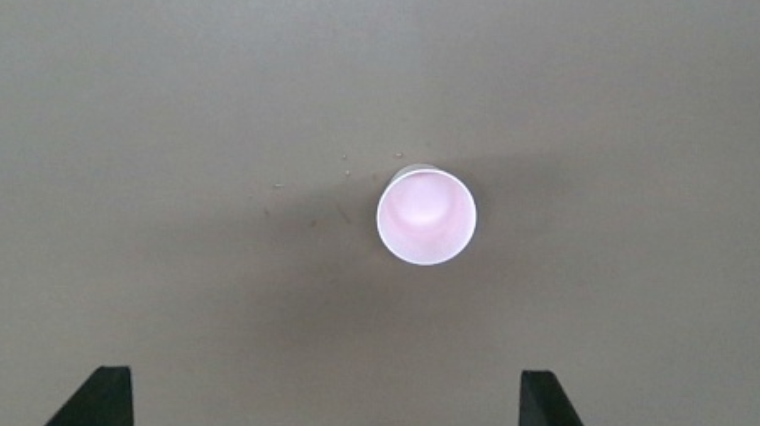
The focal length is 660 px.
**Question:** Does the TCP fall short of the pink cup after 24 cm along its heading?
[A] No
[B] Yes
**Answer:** B

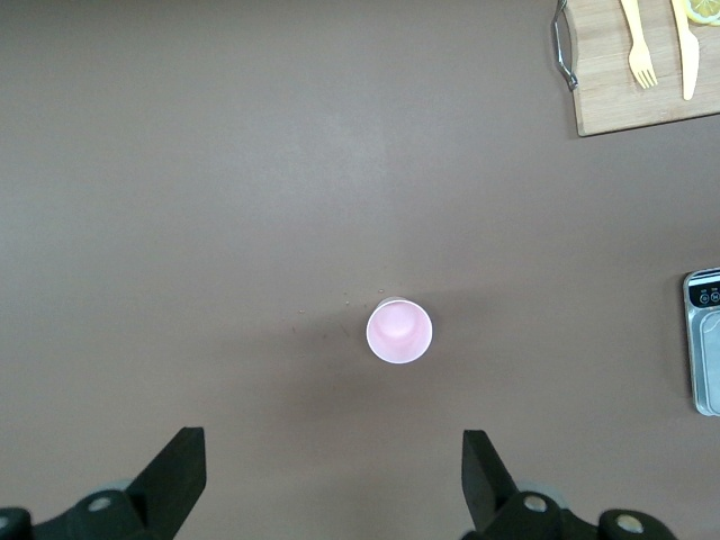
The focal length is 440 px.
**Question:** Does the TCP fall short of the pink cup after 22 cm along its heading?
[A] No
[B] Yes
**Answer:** B

